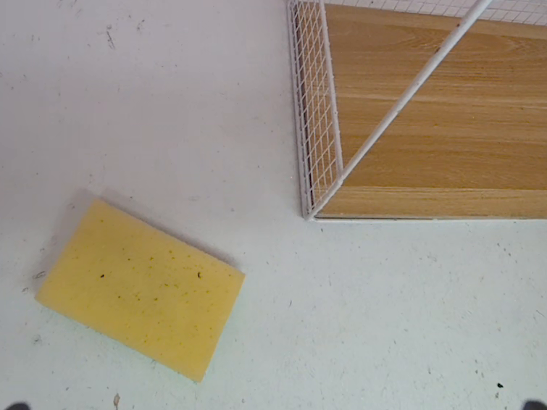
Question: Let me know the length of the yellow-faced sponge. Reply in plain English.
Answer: The longest visible dimension of the yellow-faced sponge is 13.2 cm.

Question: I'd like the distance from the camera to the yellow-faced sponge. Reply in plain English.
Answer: In camera coordinates, the yellow-faced sponge has a depth of 31.4 cm.

